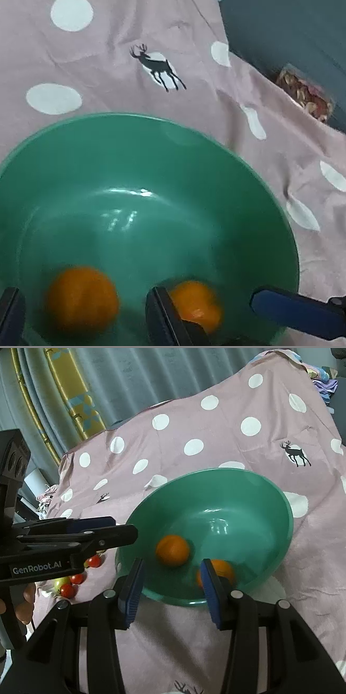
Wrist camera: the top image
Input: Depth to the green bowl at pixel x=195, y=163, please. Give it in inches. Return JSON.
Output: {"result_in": 10.8}
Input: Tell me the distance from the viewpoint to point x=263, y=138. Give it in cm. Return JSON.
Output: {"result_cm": 51.3}
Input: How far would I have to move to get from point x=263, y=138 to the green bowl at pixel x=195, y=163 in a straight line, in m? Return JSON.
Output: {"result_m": 0.277}
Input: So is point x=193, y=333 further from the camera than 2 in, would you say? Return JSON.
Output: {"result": true}
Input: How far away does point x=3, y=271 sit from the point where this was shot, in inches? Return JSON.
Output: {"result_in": 6.4}
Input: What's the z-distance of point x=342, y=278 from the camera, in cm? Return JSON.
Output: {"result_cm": 33.3}
